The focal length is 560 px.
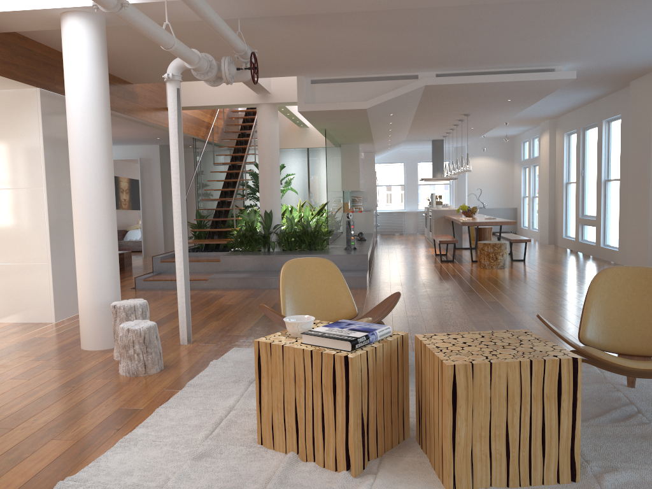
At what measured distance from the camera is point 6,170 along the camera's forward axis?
18.0ft

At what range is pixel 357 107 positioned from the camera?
713 cm

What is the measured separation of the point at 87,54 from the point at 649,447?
442 cm

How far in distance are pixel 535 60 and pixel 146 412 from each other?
582 cm

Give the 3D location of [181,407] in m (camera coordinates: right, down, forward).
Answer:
(-0.82, 0.92, 3.19)

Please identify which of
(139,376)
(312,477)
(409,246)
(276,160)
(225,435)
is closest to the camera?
(312,477)

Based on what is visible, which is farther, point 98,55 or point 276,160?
point 276,160

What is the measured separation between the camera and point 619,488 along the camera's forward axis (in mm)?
2219

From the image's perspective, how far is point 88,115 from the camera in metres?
4.35

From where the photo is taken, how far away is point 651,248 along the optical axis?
7.62 meters

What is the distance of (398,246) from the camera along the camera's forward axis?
12954 mm

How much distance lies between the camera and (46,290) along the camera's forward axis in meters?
5.56

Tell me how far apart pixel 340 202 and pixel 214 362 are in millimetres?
8021

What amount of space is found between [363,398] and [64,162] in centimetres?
467

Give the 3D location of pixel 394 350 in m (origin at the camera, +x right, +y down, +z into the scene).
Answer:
(0.31, 0.49, 2.59)

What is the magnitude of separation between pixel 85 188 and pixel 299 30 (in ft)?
7.81

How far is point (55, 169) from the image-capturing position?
18.4 ft

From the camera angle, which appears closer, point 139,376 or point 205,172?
point 139,376

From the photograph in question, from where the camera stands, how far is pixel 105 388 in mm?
3568

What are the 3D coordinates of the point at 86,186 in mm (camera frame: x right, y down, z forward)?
(-1856, -447, 4383)

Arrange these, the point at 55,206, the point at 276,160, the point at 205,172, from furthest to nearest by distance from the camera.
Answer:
the point at 205,172
the point at 276,160
the point at 55,206

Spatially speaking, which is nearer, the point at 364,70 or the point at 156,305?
the point at 156,305

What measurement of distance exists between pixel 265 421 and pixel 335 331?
0.54 metres
